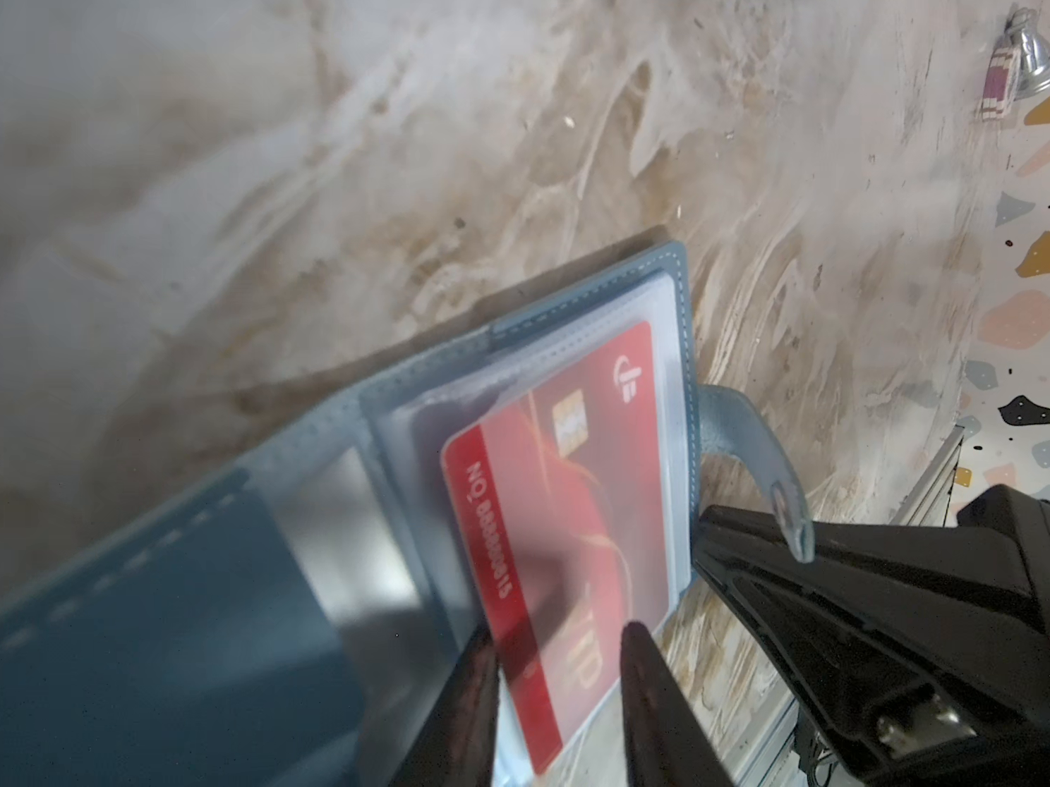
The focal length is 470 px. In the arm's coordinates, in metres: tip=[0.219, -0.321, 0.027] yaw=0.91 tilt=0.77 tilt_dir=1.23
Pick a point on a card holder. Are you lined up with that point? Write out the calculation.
Card holder: at (240, 644)
Going straight down, the gripper lands at: (533, 640)
Offset right in the picture ≈ -0.048 m
Offset up in the picture ≈ 0.024 m
Picture right, in the arm's axes = (cos(yaw), sin(yaw)) = (cos(0.91), sin(0.91)) = (0.614, 0.790)
Picture up, in the arm's axes = (-sin(yaw), cos(yaw)) = (-0.790, 0.614)
Move = offset right × picture right + offset up × picture up = -0.048 × (0.614, 0.790) + 0.024 × (-0.790, 0.614) = (-0.048, -0.023) m
New position = tip + move = (0.219, -0.321) + (-0.048, -0.023) = (0.171, -0.344) m
Distance to move = √((-0.048)² + (-0.023)²) = 0.053 m
Lined up (within 0.02 m)? 0.053 ≥ 0.02, so no
